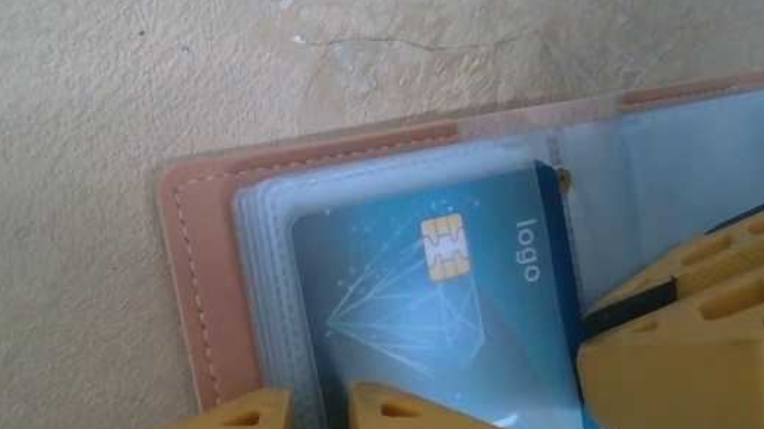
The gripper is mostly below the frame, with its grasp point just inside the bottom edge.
> In the left-right direction, how far is the gold chip from the fingers?
1. left 1 in 2. right 1 in
2. right 1 in
> The blue card — depth?
1. 9 in 2. 6 in 3. 4 in
3. 4 in
> From fingertips to the wallet, what's the distance? No need to be exact.
1 in
> need to line the fingers up with the blue card, which way, left or right?
1. left 2. right
2. right
